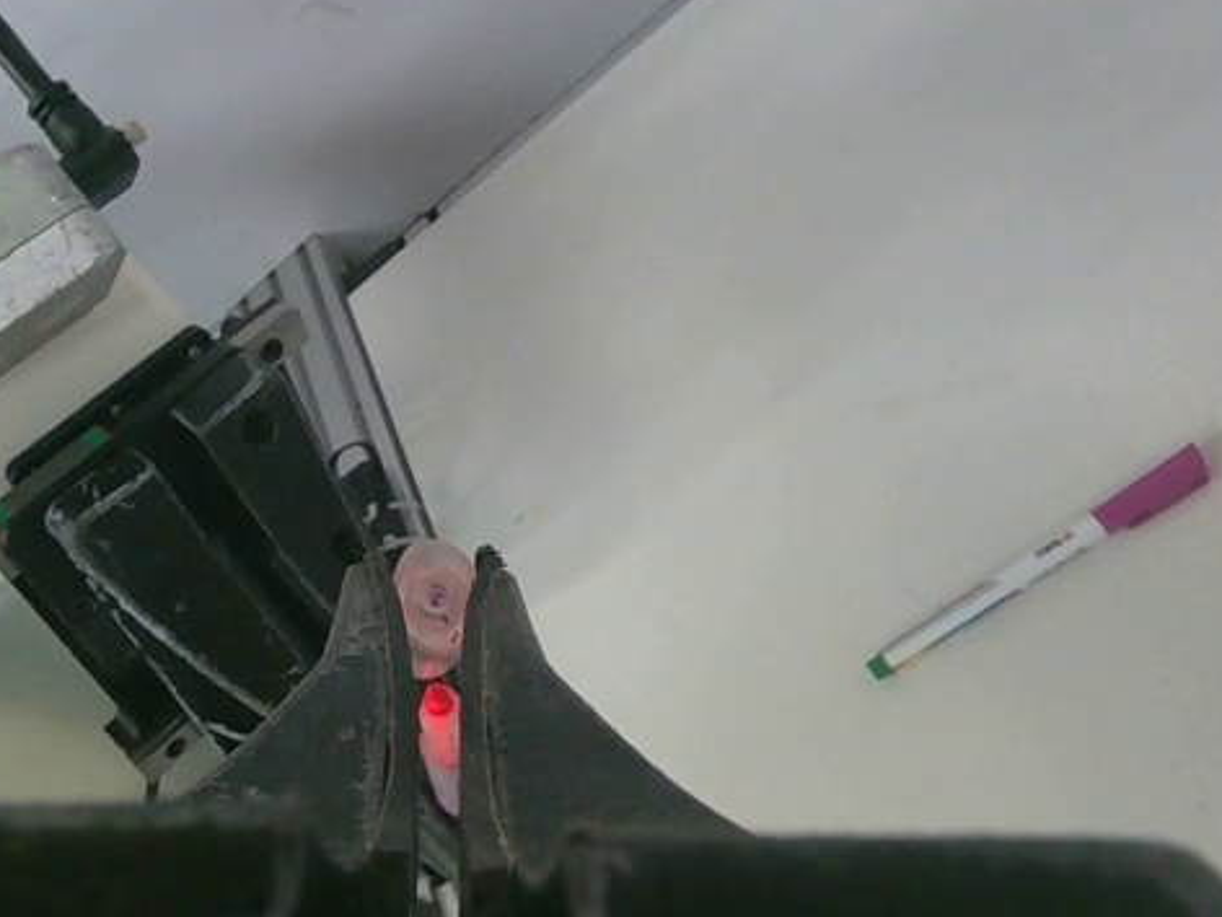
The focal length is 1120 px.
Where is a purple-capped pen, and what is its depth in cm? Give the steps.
Position in the image: (1044, 563)
Endpoints: (875, 678), (1209, 456)
Apparent span = √((1209 - 875)² + (678 - 456)²) = 401 px
Physical span ≈ 14.2 cm
Distance from the camera = focal length · physical span / apparent span = 1120 · 14.2 / 401 = 39.7 cm
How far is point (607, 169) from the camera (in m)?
0.644
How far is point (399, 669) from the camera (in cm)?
10.5
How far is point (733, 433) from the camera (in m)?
0.527
